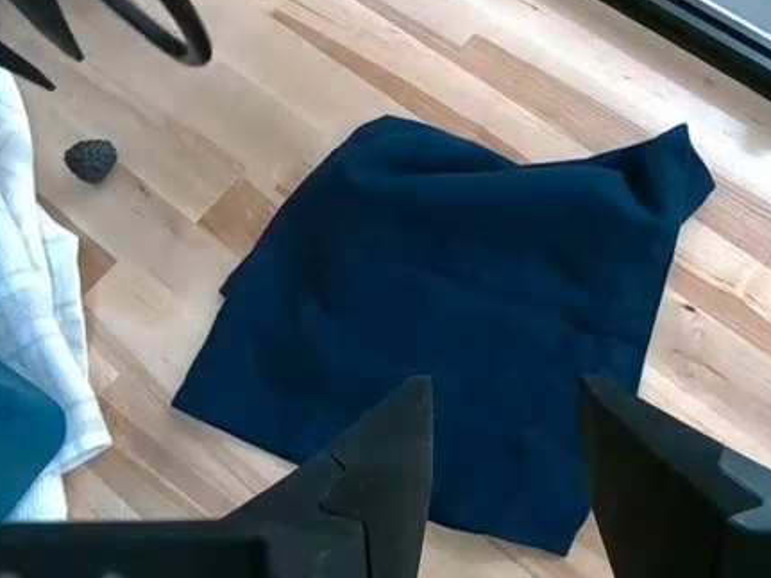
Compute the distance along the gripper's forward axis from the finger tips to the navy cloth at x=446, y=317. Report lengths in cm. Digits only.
19.1
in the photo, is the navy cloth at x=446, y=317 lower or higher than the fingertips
higher
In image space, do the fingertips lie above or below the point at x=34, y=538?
above
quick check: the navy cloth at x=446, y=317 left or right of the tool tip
left
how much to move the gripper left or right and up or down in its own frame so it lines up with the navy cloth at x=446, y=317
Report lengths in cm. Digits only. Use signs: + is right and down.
(-1.7, 6.1)
